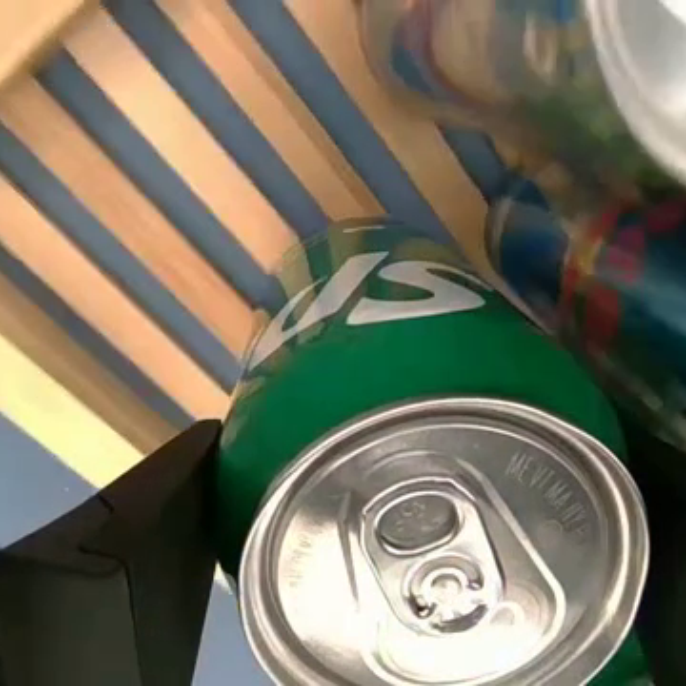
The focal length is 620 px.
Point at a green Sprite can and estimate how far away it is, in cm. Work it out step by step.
Location: (433, 526)
Endpoints: (221, 453), (618, 453)
Apparent size = 618 - 221 = 397 px
Physical size ~ 5.0 cm
Depth = focal length * physical size / apparent size = 620 * 5.0 / 397 = 7.8 cm
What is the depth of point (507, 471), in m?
0.071
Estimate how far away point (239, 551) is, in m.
0.078
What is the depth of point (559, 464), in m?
0.071
